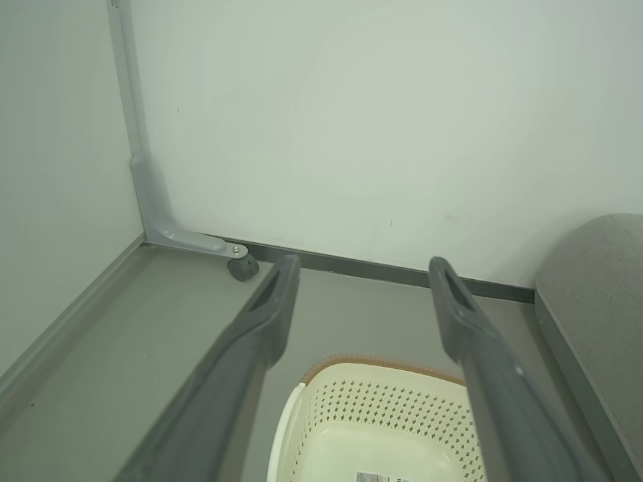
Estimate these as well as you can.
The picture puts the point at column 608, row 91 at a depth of 49.3 cm.
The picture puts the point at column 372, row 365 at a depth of 44.7 cm.
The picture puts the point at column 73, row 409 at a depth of 48.4 cm.
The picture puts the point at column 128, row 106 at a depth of 60.0 cm.
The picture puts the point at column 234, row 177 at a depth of 68.8 cm.
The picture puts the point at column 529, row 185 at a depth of 61.0 cm.
